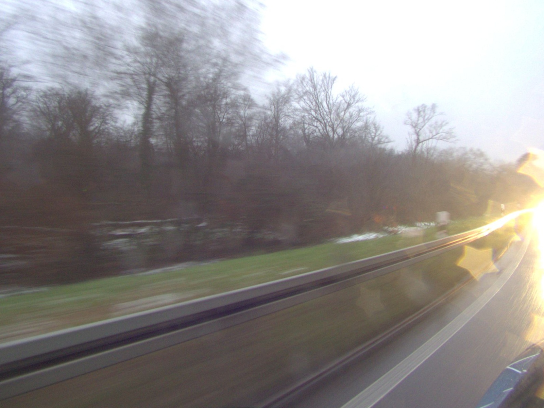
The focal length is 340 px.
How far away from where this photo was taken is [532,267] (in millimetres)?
8217

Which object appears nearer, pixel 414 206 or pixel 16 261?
pixel 16 261

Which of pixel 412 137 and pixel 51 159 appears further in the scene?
pixel 412 137

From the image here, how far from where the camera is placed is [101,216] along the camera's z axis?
30.2 ft

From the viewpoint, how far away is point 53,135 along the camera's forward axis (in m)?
8.99

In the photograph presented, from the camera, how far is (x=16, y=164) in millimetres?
9978

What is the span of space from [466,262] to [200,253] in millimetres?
7044

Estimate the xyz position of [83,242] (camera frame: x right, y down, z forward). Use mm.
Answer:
(-4571, 902, 7869)

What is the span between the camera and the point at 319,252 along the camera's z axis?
7603 millimetres

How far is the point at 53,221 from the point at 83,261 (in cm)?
177

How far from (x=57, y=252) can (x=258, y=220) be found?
6.01m

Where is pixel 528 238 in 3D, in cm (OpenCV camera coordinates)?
(984, 129, 1379)

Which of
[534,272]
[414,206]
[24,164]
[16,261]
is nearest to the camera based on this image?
[534,272]

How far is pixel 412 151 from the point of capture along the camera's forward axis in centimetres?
3999

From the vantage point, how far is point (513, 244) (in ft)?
38.6

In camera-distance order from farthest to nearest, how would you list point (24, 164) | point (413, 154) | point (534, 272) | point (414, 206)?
point (413, 154) → point (414, 206) → point (24, 164) → point (534, 272)

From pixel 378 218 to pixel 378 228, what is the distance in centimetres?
130

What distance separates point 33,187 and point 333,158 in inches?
1355

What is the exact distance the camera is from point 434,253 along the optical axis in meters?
6.66

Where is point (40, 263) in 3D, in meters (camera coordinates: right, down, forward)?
(-5.86, 1.46, 8.14)

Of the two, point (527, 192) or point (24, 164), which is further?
point (527, 192)

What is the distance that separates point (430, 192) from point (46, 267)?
3310 cm

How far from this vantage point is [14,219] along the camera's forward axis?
7836 mm
